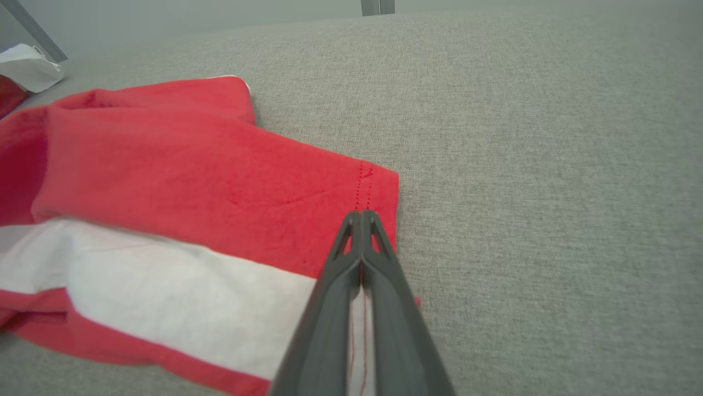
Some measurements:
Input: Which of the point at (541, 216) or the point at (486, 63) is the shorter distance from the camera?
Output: point at (541, 216)
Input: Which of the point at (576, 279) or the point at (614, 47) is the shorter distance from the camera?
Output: point at (576, 279)
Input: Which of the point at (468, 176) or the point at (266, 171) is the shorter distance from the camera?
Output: point at (266, 171)
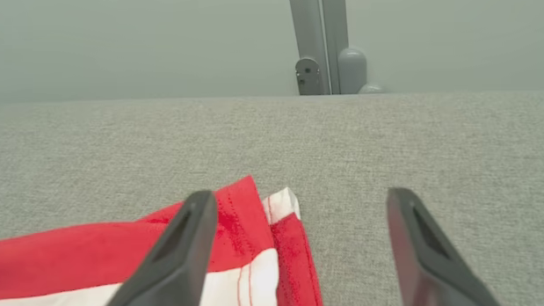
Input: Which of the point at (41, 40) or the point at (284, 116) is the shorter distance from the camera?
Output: point at (284, 116)
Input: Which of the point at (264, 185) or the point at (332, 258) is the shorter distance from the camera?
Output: point at (332, 258)
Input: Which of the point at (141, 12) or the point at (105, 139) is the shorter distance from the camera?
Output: point at (105, 139)
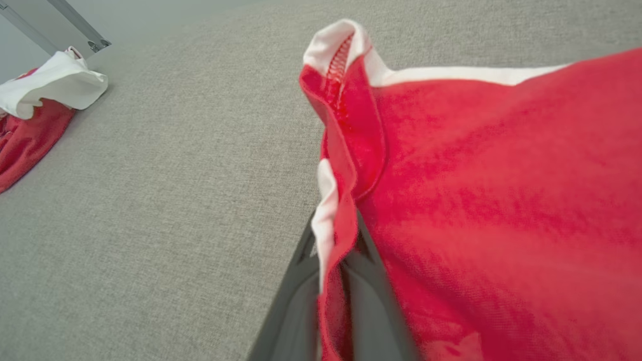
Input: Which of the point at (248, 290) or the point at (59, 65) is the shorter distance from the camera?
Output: point at (248, 290)
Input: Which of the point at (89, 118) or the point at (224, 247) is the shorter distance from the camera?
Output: point at (224, 247)
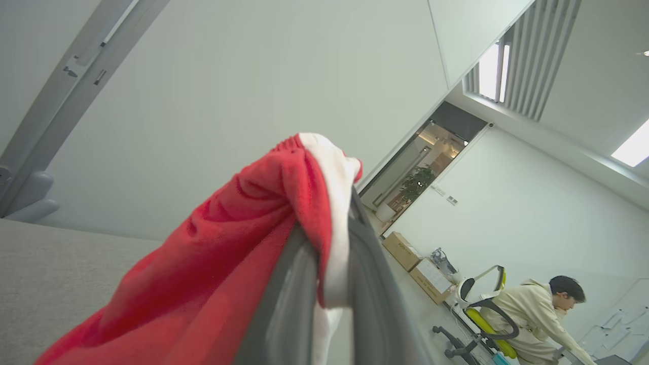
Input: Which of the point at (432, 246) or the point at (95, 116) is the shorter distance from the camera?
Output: point at (95, 116)
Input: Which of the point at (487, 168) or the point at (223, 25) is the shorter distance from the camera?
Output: point at (223, 25)
